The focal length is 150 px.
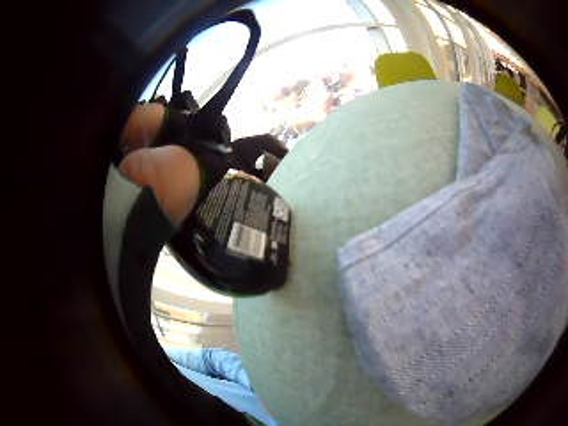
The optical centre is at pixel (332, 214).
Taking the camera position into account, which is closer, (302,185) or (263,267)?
(263,267)

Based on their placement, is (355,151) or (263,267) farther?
(355,151)

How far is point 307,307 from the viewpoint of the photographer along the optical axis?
0.353ft

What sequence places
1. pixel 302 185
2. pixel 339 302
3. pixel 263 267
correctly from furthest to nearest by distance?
1. pixel 302 185
2. pixel 263 267
3. pixel 339 302

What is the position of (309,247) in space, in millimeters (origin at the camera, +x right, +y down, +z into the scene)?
(-23, 33, 142)

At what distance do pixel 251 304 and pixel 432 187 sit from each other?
0.259m

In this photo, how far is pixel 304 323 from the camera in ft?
0.330

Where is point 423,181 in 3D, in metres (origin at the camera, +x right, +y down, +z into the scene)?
(0.076, -0.028, 0.105)

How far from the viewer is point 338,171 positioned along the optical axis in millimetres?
180

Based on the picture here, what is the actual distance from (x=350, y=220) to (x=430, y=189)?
2.91 inches

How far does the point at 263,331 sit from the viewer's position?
0.406 feet

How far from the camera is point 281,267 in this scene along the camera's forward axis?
132mm

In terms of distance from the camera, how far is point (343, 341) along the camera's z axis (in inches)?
2.94

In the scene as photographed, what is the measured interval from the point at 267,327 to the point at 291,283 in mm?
71

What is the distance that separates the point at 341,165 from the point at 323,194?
46mm

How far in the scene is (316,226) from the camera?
151mm

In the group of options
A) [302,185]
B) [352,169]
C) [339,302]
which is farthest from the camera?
[302,185]

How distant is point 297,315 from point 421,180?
0.162 m

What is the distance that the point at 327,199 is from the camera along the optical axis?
16.2cm

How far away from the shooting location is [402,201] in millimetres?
109

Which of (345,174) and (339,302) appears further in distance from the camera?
(345,174)

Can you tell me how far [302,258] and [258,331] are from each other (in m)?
0.123

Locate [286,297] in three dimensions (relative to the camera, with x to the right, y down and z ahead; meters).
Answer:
(-0.048, 0.085, 0.129)
